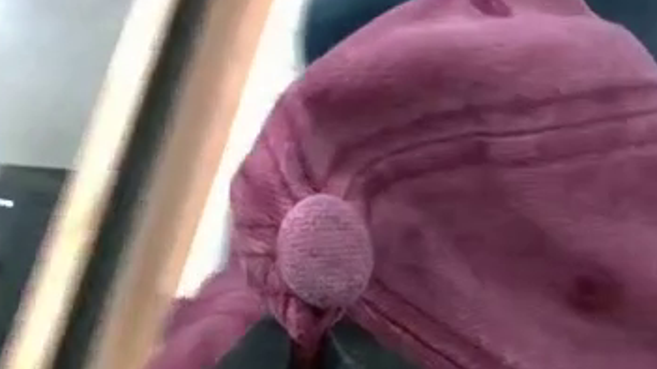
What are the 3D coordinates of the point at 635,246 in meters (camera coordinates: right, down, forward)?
(0.053, 0.011, 0.113)

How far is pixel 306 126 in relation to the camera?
109 millimetres

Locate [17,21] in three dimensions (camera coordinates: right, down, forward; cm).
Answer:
(-73.9, -38.9, 139.3)

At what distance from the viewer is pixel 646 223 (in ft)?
0.379

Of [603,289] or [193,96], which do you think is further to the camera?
[193,96]

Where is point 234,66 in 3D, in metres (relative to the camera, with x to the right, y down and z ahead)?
(-0.064, -0.079, 0.412)

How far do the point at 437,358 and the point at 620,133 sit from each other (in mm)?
53

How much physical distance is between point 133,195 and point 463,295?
0.305m

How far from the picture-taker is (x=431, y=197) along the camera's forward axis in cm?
10.9

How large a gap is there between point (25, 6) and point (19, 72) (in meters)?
0.182

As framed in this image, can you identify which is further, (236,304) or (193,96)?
(193,96)

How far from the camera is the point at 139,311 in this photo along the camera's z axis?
1.164ft

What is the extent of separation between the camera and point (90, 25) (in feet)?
4.639

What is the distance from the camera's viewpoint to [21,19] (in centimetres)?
139.7

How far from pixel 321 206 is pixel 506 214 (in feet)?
0.113

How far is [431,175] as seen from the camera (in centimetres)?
11.0

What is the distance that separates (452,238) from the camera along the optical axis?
109 millimetres

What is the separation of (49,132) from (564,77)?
1357mm

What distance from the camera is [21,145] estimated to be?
4.179 ft

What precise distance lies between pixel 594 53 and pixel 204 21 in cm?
33.8
